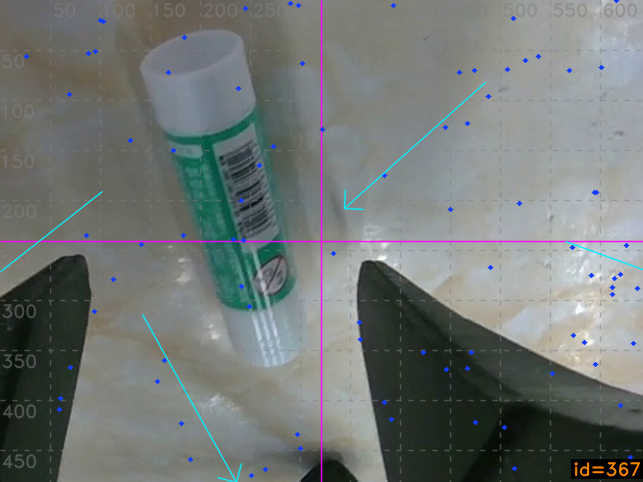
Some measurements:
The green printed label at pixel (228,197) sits 4.9 inches from the camera.
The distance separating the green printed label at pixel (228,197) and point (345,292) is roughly 2.3 inches.
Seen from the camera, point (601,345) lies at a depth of 7.6 inches.
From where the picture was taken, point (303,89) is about 5.2 inches away.
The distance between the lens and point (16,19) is 4.6 inches.
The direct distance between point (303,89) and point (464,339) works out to 2.4 inches.
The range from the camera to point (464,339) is 4.0 inches.
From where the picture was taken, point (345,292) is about 6.8 inches away.
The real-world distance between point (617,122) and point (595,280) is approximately 1.9 inches.
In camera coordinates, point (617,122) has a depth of 5.7 inches.
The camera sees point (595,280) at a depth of 6.9 inches.
